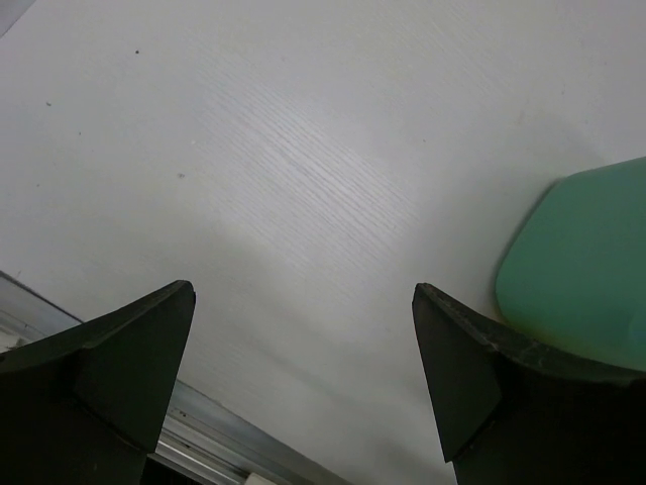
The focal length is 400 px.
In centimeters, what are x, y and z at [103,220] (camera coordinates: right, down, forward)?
(-16.1, -1.9, 29.8)

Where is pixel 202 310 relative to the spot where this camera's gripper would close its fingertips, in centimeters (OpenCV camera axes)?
(-8.5, 3.5, 16.8)

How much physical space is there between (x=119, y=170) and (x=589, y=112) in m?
0.46

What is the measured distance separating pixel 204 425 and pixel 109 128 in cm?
24.7

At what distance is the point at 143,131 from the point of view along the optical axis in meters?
0.30

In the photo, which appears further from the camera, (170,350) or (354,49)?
(354,49)

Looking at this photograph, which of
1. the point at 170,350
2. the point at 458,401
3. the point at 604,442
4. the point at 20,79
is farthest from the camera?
the point at 20,79

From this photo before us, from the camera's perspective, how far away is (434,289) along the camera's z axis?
0.13 metres

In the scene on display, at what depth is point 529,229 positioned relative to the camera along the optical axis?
1.220 ft

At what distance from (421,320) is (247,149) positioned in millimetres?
231

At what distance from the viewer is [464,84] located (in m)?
0.37

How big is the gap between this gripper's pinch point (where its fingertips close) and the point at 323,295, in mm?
195

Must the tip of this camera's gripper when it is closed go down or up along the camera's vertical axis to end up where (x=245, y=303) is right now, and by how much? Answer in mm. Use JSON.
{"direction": "down", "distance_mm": 30}

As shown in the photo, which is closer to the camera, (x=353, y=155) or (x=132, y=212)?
(x=132, y=212)

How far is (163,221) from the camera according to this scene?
309mm

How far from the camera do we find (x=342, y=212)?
0.34 m

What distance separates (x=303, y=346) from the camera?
33.9 cm

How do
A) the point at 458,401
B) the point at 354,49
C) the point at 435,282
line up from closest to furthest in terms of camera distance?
the point at 458,401, the point at 354,49, the point at 435,282

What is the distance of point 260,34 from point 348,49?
7.6 cm

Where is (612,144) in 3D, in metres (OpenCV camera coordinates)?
(0.315, -0.107, 0.416)

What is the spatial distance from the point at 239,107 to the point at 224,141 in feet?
0.10

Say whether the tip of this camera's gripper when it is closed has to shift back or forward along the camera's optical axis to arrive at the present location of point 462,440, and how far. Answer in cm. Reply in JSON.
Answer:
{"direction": "back", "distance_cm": 5.1}

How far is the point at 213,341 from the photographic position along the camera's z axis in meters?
0.32

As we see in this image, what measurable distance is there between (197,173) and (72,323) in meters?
0.15

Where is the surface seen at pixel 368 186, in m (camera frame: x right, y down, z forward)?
(0.047, -0.053, 0.350)

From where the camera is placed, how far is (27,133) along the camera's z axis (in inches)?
11.18

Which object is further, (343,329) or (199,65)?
(343,329)
